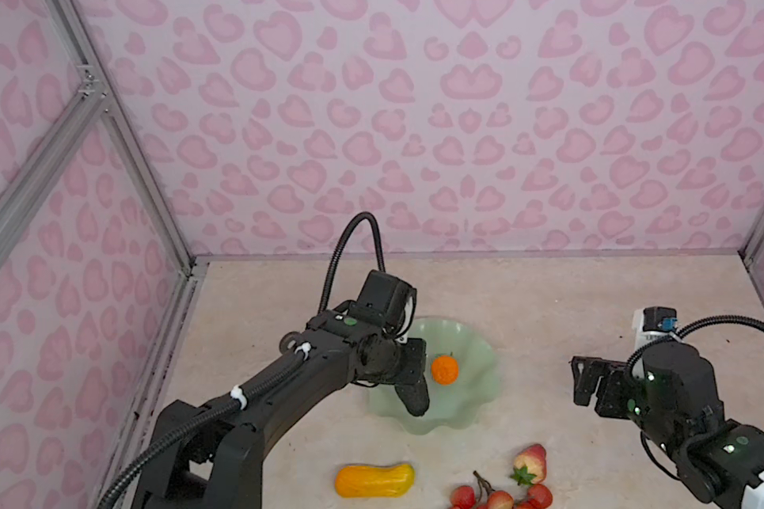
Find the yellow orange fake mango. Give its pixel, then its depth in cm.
(393, 480), 88.8 cm
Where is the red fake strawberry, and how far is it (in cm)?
(530, 464), 88.8 cm
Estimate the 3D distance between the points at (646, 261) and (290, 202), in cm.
73.7
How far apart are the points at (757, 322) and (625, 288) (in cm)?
53.8
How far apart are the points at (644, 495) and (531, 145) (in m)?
0.625
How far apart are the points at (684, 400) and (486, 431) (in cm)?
43.0
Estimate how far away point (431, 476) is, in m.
0.923
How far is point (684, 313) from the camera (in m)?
1.142
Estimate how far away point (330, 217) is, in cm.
120.1
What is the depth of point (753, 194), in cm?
116.1
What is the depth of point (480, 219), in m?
1.207
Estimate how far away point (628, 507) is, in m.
0.898
